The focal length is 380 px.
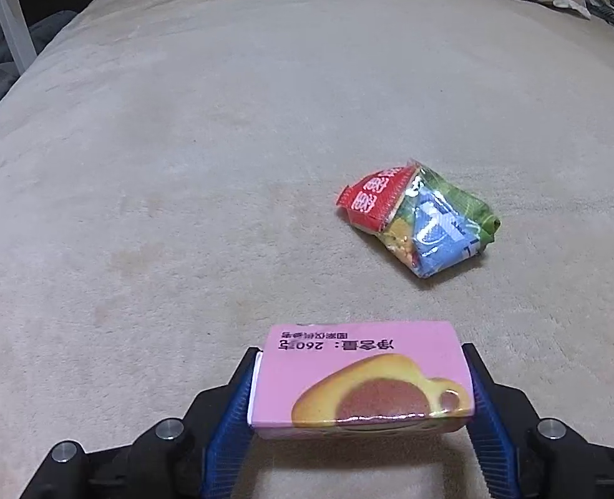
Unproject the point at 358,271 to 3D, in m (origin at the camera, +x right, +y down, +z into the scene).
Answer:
(0.023, 0.010, 0.168)

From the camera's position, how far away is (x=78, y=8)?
3.818 feet

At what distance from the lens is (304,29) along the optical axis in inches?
15.43

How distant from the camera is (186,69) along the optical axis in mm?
326

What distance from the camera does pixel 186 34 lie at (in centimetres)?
41.5

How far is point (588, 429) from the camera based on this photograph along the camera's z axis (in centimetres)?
11.5

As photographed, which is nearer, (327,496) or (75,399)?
(327,496)

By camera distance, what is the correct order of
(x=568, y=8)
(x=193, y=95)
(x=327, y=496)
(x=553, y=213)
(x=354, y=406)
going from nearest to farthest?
(x=354, y=406) → (x=327, y=496) → (x=553, y=213) → (x=193, y=95) → (x=568, y=8)

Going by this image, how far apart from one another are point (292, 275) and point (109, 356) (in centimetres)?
8.9

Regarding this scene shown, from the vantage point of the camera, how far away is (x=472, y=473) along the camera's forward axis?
0.11 metres

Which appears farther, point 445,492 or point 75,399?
point 75,399

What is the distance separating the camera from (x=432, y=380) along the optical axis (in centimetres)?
9.5

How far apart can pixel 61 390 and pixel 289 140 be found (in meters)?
0.19

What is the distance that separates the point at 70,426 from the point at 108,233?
99 millimetres

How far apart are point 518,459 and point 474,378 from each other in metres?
0.03

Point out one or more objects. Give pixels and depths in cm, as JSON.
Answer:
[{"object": "beige bed cover", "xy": [112, 218], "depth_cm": 19.2}, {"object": "pink snack box", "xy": [355, 393], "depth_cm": 9.4}]

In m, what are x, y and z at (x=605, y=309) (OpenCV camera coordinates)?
(0.147, 0.030, 0.148)

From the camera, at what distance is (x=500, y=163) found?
216 mm
